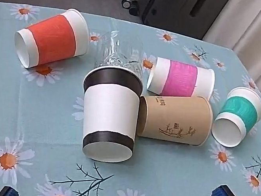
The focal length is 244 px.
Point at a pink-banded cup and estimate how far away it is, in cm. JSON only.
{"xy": [180, 76], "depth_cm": 34.6}
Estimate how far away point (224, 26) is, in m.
1.192
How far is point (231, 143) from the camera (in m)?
0.359
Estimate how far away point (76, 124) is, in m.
0.302
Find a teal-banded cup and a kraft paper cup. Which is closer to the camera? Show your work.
Teal-banded cup: pixel (237, 116), depth: about 34.2 cm
Kraft paper cup: pixel (175, 120), depth: about 29.3 cm
Depths: 29.3 < 34.2
Answer: kraft paper cup
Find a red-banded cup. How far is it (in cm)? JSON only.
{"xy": [52, 39], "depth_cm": 30.2}
